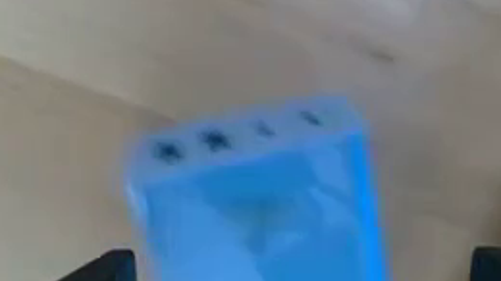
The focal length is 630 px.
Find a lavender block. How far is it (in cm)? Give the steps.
Location: (264, 260)
Edge pixels: (152, 280), (380, 230)
Size in pixels = sqrt((380 - 152)^2 + (280 - 230)^2) = 233 px
True size: about 4.6 cm
Distance = focal length * true size / size in pixels = 630 * 4.6 / 233 = 12.4 cm
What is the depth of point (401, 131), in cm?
14.3
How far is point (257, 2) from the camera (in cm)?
12.9
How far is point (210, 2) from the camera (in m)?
0.128
